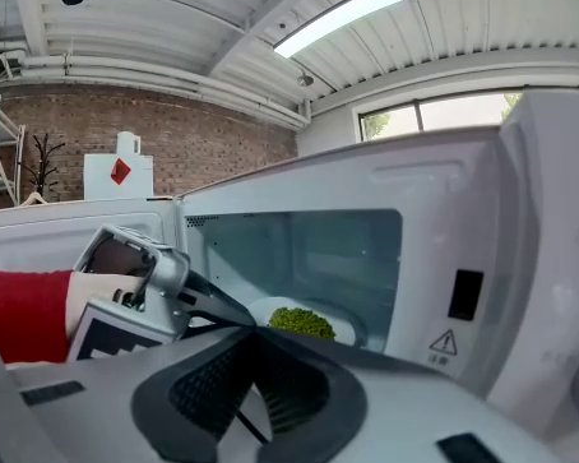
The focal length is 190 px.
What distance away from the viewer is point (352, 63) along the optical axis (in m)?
1.959

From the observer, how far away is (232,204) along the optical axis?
16.2 centimetres

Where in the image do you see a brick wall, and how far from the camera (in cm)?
[208, 132], 210.1 cm

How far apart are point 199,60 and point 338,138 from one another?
220.9 centimetres

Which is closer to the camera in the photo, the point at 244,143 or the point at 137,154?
the point at 137,154

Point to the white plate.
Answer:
(346, 323)

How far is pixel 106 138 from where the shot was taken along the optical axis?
124.3 cm

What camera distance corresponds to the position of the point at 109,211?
0.595 feet

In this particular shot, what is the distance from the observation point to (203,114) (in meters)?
2.027

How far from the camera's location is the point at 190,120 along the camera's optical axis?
1.911 m

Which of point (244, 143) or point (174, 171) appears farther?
point (244, 143)

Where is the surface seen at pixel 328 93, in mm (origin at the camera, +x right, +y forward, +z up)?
(674, 2691, 2138)

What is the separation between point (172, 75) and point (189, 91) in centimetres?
35.4

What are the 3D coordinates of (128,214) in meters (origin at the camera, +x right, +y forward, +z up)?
(-0.210, 0.200, 0.023)

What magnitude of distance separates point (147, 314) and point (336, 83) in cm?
327.6

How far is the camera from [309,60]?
192.1 cm

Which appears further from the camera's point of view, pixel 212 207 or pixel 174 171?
pixel 174 171

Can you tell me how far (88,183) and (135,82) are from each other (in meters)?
1.279

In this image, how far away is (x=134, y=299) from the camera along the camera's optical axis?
0.345ft
